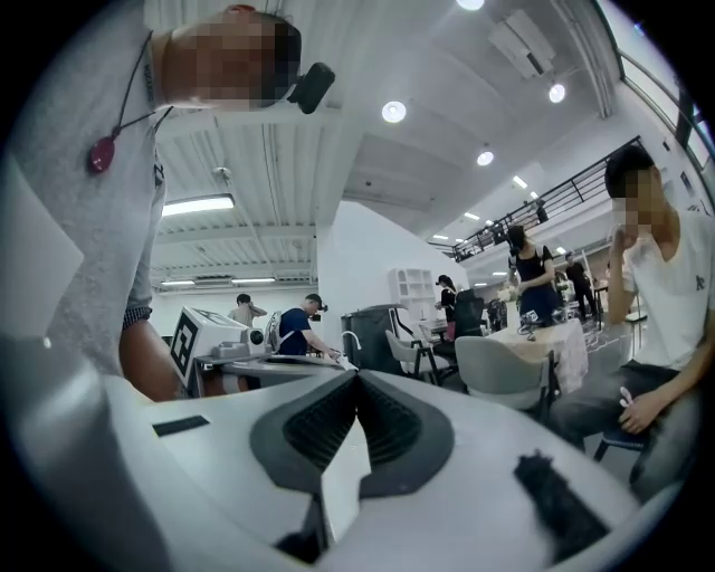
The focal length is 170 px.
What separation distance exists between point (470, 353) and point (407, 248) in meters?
3.275

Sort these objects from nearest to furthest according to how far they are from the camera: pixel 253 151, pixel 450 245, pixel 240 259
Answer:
pixel 253 151
pixel 240 259
pixel 450 245

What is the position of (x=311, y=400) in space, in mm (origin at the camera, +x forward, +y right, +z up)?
(70, -23, -54)

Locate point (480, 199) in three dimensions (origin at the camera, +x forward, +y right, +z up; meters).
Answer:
(4.913, 4.407, 3.223)

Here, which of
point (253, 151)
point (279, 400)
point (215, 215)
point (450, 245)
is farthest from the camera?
point (450, 245)

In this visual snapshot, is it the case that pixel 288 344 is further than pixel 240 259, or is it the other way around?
pixel 240 259

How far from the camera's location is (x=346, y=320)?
2.221m

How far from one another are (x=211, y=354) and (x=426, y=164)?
5630 mm

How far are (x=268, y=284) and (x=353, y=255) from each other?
260.3 cm

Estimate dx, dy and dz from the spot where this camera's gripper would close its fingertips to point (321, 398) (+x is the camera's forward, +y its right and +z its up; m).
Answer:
(-0.032, -0.012, -0.002)

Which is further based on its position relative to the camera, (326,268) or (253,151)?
(326,268)

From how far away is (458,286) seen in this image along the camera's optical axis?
12.576 feet

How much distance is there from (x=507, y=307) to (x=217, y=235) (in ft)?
12.172

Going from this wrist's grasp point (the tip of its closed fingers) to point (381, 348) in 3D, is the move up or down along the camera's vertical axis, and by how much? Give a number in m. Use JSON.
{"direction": "down", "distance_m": 0.577}

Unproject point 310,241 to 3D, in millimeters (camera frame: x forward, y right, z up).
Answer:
(3195, -972, 917)

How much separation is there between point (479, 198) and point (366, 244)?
509.1cm

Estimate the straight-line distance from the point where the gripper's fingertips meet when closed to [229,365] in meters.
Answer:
0.124

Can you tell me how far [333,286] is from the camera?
2268 millimetres

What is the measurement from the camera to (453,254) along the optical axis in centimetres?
594.8

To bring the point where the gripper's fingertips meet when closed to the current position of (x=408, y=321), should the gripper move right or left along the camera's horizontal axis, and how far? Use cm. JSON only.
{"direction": "right", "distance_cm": 59.2}

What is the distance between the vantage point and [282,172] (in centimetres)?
157.5

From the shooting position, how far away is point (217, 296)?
3.712 metres

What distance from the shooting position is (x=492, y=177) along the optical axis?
4100 millimetres

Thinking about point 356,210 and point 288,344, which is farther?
point 356,210

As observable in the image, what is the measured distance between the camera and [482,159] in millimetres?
3401

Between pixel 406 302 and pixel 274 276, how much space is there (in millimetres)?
3258

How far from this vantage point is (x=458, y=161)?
12.401 feet
